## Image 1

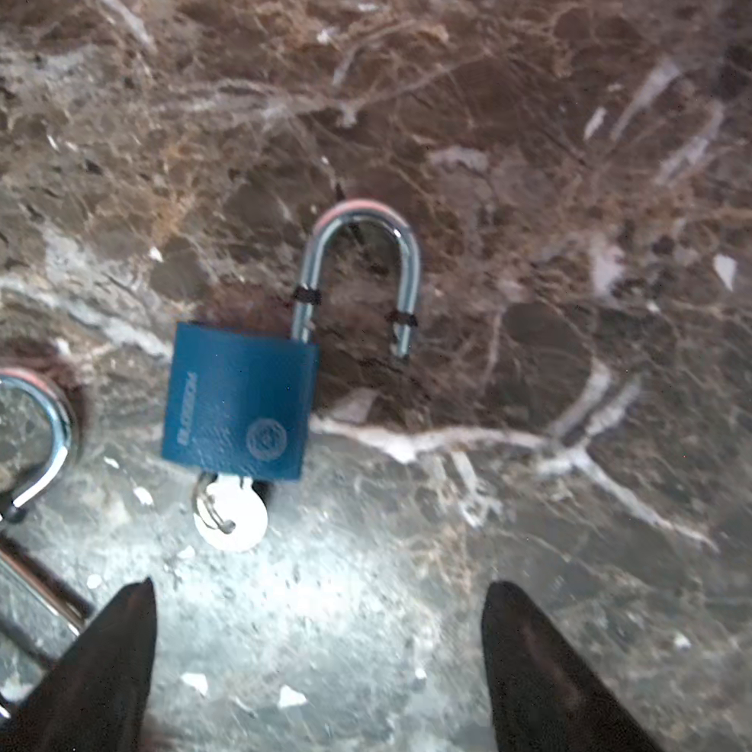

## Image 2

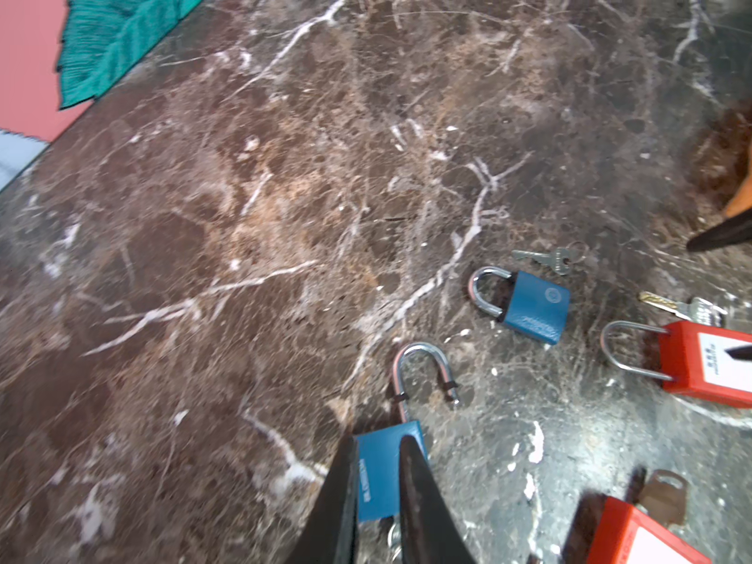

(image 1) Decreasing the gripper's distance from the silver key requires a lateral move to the left.
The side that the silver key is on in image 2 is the right.
